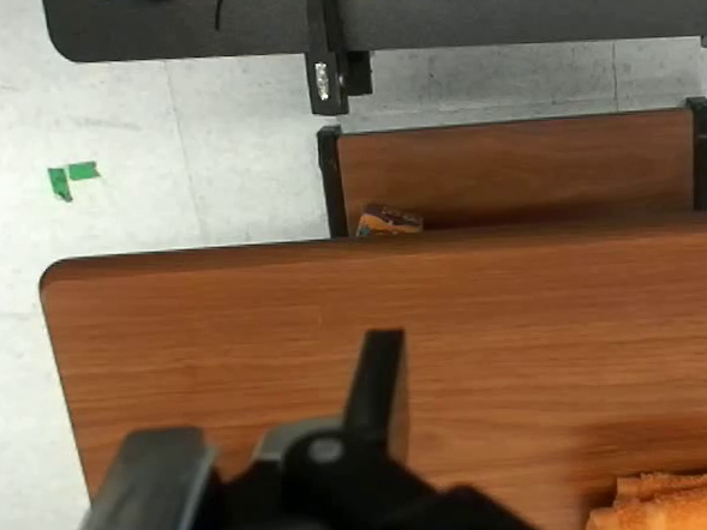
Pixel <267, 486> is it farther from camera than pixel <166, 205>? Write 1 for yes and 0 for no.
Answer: 0
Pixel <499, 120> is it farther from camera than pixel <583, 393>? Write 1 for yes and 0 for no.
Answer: 1
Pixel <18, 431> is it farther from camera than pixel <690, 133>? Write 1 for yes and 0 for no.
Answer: 1
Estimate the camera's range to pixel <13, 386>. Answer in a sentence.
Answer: I'd estimate 1.437 m.
